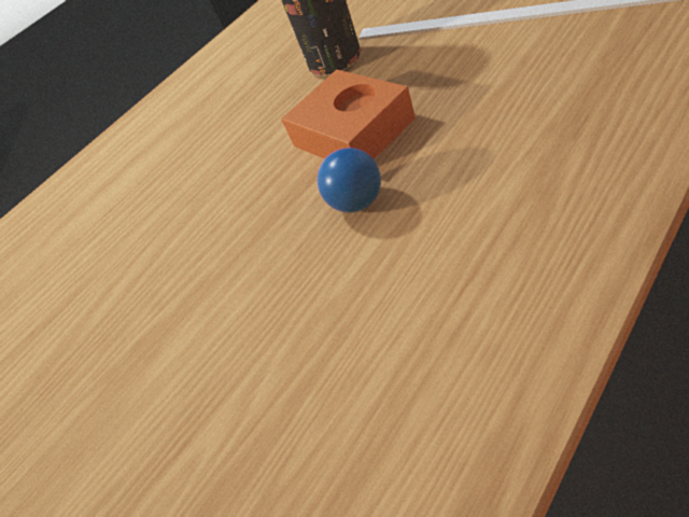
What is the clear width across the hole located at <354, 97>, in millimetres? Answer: 34
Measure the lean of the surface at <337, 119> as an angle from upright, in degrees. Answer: 90
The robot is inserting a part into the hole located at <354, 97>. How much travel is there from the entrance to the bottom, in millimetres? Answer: 9
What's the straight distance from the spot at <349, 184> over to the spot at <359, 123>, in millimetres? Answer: 68
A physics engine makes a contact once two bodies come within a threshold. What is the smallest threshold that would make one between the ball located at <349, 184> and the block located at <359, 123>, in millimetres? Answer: 9
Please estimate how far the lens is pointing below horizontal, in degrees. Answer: 48
